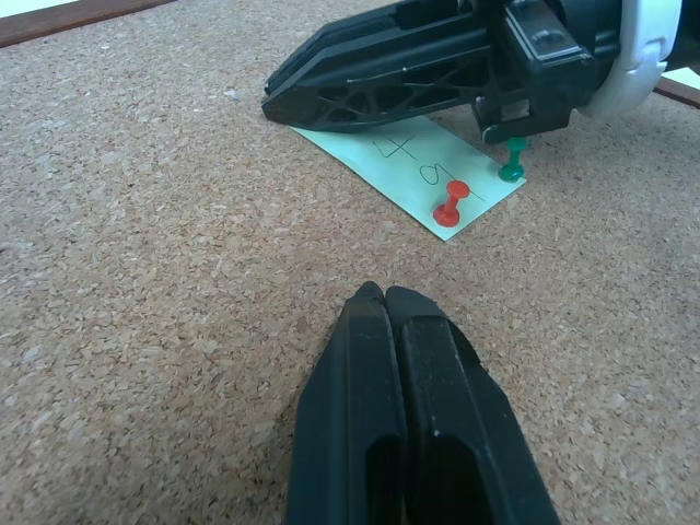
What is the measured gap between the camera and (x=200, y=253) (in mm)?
111

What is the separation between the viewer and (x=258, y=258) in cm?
11.3

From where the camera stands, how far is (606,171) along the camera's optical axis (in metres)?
0.164

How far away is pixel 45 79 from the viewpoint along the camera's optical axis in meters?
0.150

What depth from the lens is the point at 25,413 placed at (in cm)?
8.1

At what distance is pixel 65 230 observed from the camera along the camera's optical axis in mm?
109

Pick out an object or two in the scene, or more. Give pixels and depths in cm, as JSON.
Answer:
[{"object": "green pushpin", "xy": [511, 160], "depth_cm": 14.7}]

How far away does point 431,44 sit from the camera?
126 millimetres

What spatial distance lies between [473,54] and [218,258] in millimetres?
93

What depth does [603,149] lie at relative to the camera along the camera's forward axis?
175mm

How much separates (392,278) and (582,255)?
0.205 ft

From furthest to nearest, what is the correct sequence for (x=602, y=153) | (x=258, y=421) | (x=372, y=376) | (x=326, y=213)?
(x=602, y=153) → (x=326, y=213) → (x=258, y=421) → (x=372, y=376)

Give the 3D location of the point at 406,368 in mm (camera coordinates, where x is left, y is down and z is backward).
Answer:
(-9, 16, -68)

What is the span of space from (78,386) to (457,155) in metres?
0.133

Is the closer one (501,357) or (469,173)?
(501,357)

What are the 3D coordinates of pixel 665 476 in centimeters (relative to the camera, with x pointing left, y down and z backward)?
(-6.7, 4.4, -9.1)

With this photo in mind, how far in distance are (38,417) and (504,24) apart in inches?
5.57

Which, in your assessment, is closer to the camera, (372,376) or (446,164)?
(372,376)
